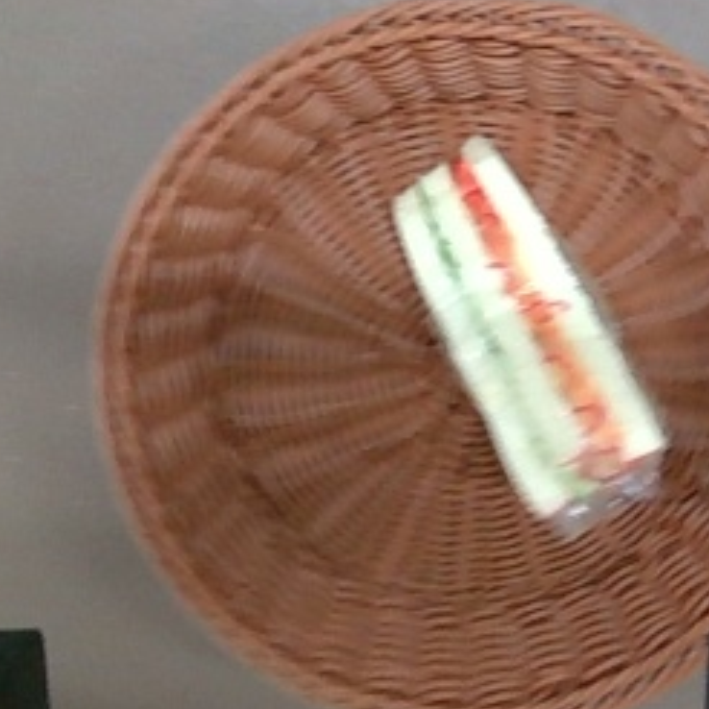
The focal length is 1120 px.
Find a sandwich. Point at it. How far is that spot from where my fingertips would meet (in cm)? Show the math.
Where the fingertips would meet: at (386, 650), depth ≈ 16.3 cm
Sandwich: at (525, 327), depth ≈ 38.3 cm
Ahead = object depth - fingertip depth = 38.3 - 16.3 = 22.0 cm
Right of the fingertips ≈ 3.2 cm
Down from the fingertips ≈ -4.0 cm
Straight-line distance = √(ahead² + right² + down²) = √(22.0² + 3.2² + (-4.0)²) = 22.6 cm
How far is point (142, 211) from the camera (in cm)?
42.3
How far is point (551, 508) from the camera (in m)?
0.354
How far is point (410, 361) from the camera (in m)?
0.468
